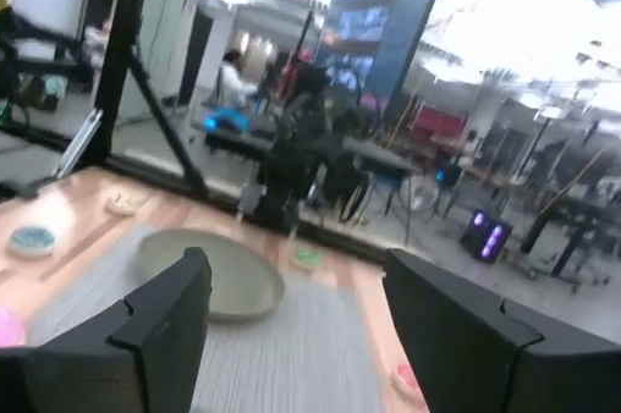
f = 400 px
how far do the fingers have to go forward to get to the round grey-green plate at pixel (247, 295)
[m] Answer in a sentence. Ignoring sideways offset, the round grey-green plate at pixel (247, 295) is ahead of the fingertips along the gripper's pointing direction by 0.333m.
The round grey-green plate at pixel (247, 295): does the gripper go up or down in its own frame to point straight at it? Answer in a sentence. To aim directly at the round grey-green plate at pixel (247, 295), the end effector must shift, in its own frame, down.
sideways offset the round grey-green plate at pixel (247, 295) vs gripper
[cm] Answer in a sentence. The sideways correction needed to align the end effector with the round grey-green plate at pixel (247, 295) is 2.8cm left.
